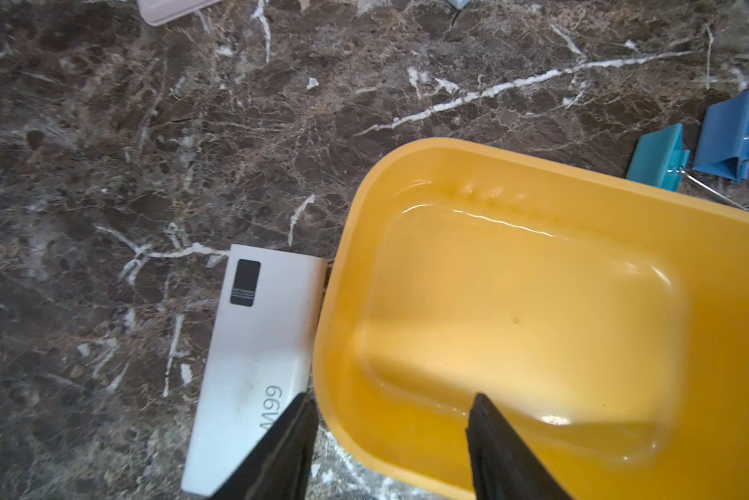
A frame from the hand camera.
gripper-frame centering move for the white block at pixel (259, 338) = left by 8.5 cm, down by 4.0 cm
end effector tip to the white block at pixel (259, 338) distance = 11.9 cm
